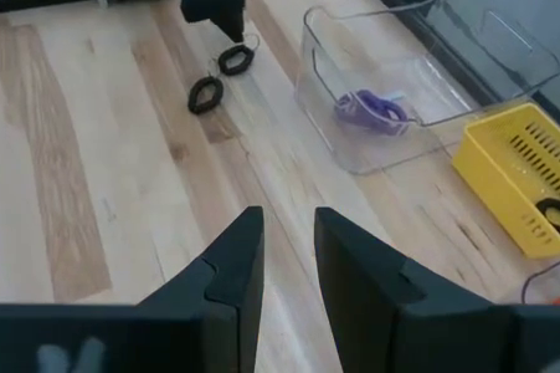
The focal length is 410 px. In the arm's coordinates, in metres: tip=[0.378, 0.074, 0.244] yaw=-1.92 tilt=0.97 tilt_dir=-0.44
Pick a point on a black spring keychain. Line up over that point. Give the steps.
Black spring keychain: pixel (198, 106)
Spot straight below the gripper: (225, 360)
Offset right in the picture: about -0.041 m
Offset up in the picture: about 0.260 m
Picture right, in the arm's axes = (cos(yaw), sin(yaw)) = (cos(-1.92), sin(-1.92)) = (-0.342, -0.940)
Picture up, in the arm's axes = (-sin(yaw), cos(yaw)) = (0.940, -0.342)
Move = offset right * picture right + offset up * picture up = -0.041 * (-0.342, -0.940) + 0.260 * (0.940, -0.342) = (0.258, -0.050) m
Goal = tip + move = (0.378, 0.074) + (0.258, -0.050) = (0.636, 0.024) m
Length of the move = sqrt(0.258^2 + (-0.050)^2) = 0.263 m
Lined up before moving (within 0.02 m)? 0.263 >= 0.02, so no
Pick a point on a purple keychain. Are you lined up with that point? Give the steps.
Purple keychain: pixel (366, 111)
Spot straight below the gripper: (225, 360)
Offset right in the picture: about 0.153 m
Offset up in the picture: about 0.258 m
Picture right, in the arm's axes = (cos(yaw), sin(yaw)) = (cos(-1.92), sin(-1.92)) = (-0.342, -0.940)
Picture up, in the arm's axes = (-sin(yaw), cos(yaw)) = (0.940, -0.342)
Move = offset right * picture right + offset up * picture up = 0.153 * (-0.342, -0.940) + 0.258 * (0.940, -0.342) = (0.190, -0.232) m
Goal = tip + move = (0.378, 0.074) + (0.190, -0.232) = (0.568, -0.158) m
Length of the move = sqrt(0.190^2 + (-0.232)^2) = 0.300 m
Lined up (within 0.02 m)? 0.300 >= 0.02, so no
